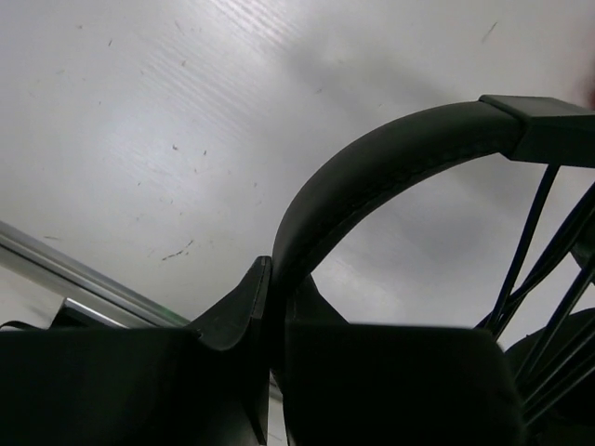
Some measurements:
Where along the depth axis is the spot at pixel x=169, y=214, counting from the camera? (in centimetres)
34.1cm
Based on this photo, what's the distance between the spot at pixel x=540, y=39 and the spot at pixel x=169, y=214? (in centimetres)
33.8cm
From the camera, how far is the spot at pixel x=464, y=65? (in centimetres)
28.3cm
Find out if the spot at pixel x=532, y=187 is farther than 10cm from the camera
Yep
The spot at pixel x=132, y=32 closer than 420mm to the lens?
Yep
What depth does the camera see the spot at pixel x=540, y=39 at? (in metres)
0.274m
